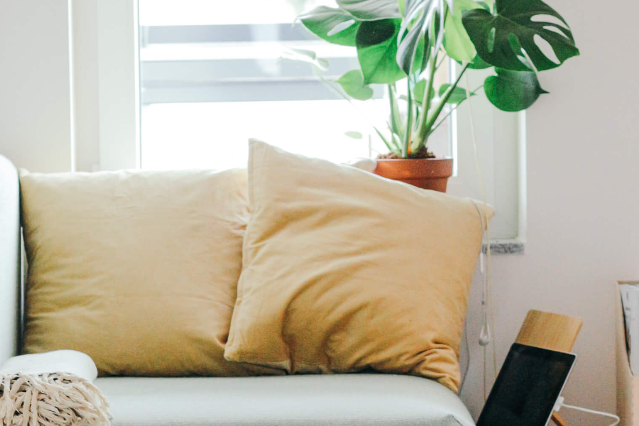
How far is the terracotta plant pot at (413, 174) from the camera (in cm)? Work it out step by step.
Edge pixels: (374, 170), (451, 175)
Actual size ~ 14.2 cm
Apparent size = sqrt((451 - 374)**2 + (175 - 170)**2) = 77 px
Focal length ~ 2290 px
Depth = focal length * actual size / apparent size = 2290 * 14.2 / 77 = 422.3 cm
